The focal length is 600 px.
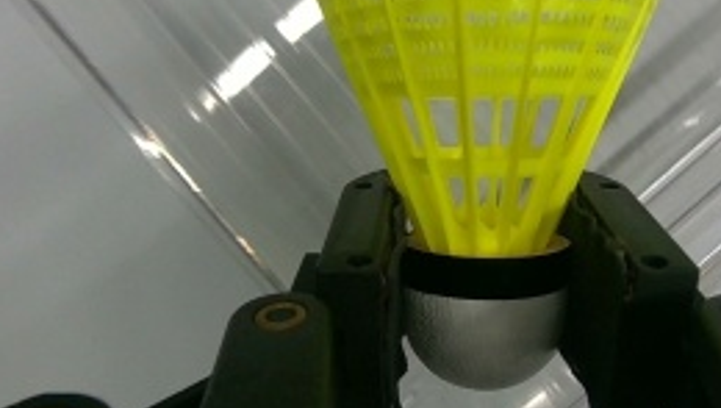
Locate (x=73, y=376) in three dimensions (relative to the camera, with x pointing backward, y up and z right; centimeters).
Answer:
(-17.6, -4.8, -7.9)

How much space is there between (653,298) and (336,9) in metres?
0.06

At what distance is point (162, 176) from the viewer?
0.17 metres

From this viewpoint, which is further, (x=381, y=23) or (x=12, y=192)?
(x=12, y=192)

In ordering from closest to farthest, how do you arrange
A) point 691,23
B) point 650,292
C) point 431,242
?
point 650,292 < point 431,242 < point 691,23

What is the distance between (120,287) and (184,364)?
1.10 inches

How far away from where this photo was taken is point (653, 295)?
7.0 cm

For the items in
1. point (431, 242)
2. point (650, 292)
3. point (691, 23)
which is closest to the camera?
point (650, 292)

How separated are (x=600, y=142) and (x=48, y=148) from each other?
154mm

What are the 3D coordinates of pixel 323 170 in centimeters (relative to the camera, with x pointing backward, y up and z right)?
(-16.8, 0.9, -1.0)

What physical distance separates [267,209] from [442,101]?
0.09 metres

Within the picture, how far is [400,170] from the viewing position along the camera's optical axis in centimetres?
9.1

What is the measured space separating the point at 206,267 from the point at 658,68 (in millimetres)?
138

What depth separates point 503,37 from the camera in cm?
7.5

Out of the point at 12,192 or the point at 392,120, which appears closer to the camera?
the point at 392,120

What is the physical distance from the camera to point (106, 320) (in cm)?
17.5

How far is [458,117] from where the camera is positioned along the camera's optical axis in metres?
0.08

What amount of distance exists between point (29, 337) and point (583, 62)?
0.548 feet

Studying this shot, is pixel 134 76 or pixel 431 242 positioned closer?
pixel 431 242

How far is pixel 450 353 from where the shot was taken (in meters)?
0.09

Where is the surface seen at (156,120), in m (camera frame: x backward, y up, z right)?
(-0.173, 0.023, -0.056)

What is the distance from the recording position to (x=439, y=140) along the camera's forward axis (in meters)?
0.09

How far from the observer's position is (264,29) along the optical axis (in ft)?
0.56
